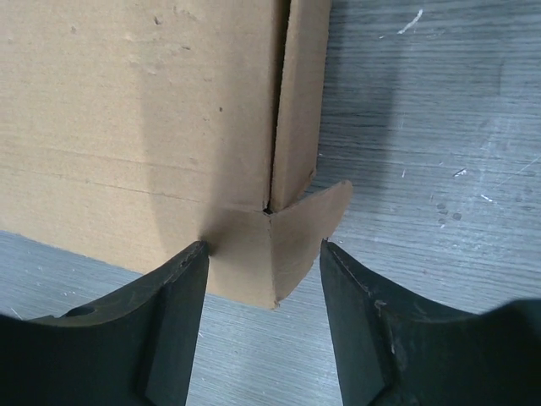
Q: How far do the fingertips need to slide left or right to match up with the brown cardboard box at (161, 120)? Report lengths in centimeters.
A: Left: 3.9 centimeters.
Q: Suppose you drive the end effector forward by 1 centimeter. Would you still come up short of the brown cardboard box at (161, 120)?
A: Yep.
